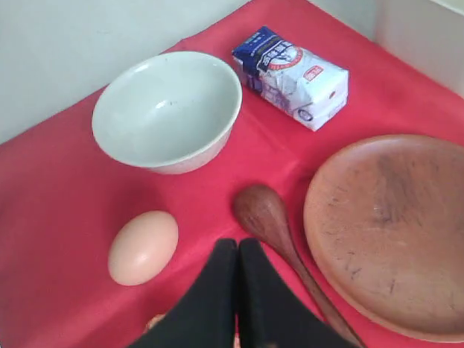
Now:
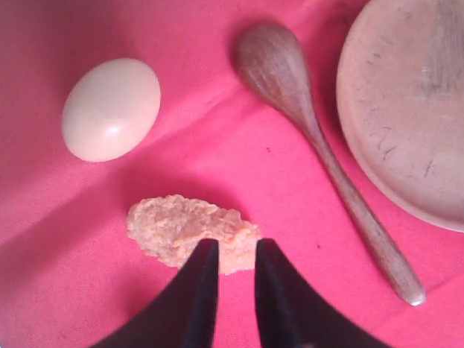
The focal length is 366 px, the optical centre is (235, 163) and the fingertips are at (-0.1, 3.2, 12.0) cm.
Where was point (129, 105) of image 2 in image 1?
[155, 240]
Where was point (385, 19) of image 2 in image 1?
[339, 175]
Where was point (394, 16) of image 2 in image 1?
[345, 172]
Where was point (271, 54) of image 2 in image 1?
[256, 202]
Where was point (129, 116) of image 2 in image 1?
[155, 248]
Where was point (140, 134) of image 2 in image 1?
[161, 262]
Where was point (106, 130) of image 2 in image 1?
[138, 258]
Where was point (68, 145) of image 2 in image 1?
[111, 273]
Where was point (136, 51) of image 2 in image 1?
[167, 209]
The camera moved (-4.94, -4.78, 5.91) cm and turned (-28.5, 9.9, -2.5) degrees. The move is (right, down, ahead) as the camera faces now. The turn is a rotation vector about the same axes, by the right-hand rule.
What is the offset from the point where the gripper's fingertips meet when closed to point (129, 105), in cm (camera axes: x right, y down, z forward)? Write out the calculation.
Match in image 1: (155, 240)
Lens distortion: small
Without the rotation = (155, 240) rotated by (28.5, -9.9, 2.5) degrees = (82, 47)
Parallax in y = 47 - 105 = -58 px
Pixels from centre = 47 - 163 = -116 px
Depth = (focal length * move down - pixels from centre * move ahead) / parallax = (366 * (-4.78) - (-116) * 5.91) / (-58) = (-1749.48 - (-685.56)) / (-58) = -1063.92 / (-58) = 18.3 cm
Right of the camera = (x - centre x) * depth / focal length = (129 - 235) * 18.3 / 366 = -5.3 cm
Down from the camera = (y - centre y) * depth / focal length = (105 - 163) * 18.3 / 366 = -2.9 cm
Offset = (right, down, depth) - fingertips = (-5.3, -2.9, 18.3) - (-0.1, 3.2, 12.0) = (-5.2, -6.1, 6.3) cm
Between the fingers? no
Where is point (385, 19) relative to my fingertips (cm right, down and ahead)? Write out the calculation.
Match in image 1: (339, 175)
Lens distortion: small
Without the rotation = (339, 175) rotated by (28.5, -9.9, 2.5) degrees = (283, -14)
Parallax in x = 283 - 385 = -102 px
Pixels from centre = 283 - 235 = 48 px
Depth = (focal length * move right - pixels from centre * move ahead) / parallax = (366 * (-4.94) - 48 * 5.91) / (-102) = (-1808.04 - 283.68) / (-102) = -2091.72 / (-102) = 20.5 cm
Right of the camera = (x - centre x) * depth / focal length = (385 - 235) * 20.5 / 366 = 8.4 cm
Down from the camera = (y - centre y) * depth / focal length = (19 - 163) * 20.5 / 366 = -8.1 cm
Offset = (right, down, depth) - fingertips = (8.4, -8.1, 20.5) - (-0.1, 3.2, 12.0) = (8.5, -11.3, 8.5) cm
Between the fingers? no
